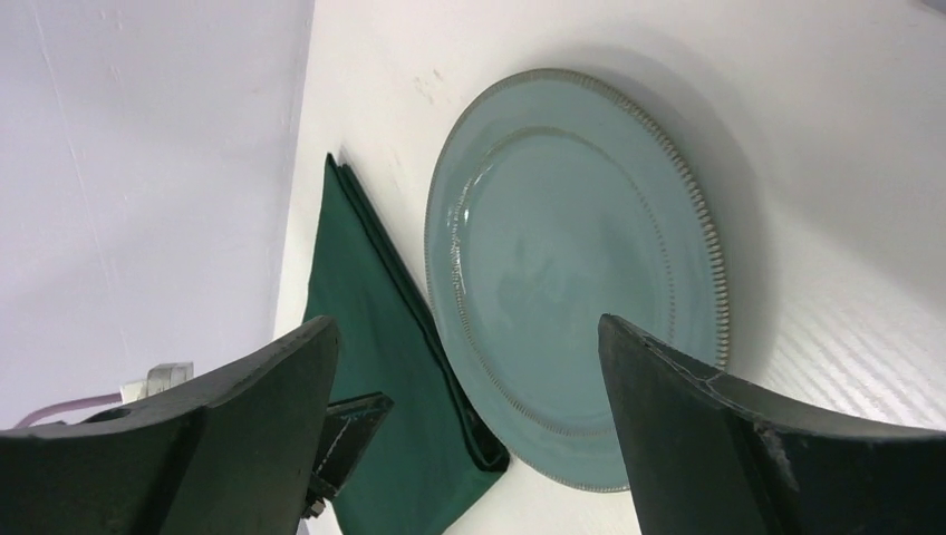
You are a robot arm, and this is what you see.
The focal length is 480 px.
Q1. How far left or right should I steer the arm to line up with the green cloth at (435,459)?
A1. Roughly 2.8 centimeters to the left.

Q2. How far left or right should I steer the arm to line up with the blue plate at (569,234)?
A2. Roughly 5.3 centimeters to the right.

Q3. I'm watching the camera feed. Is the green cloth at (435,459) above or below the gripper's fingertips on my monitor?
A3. In the shot, the green cloth at (435,459) is below the gripper's fingertips.

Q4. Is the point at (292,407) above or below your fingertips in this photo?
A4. In the photo, the point at (292,407) is below the fingertips.

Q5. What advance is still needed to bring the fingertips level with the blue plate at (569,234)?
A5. Approximately 9.1 centimeters.

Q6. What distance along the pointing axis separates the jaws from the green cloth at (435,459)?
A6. Approximately 5.1 centimeters.

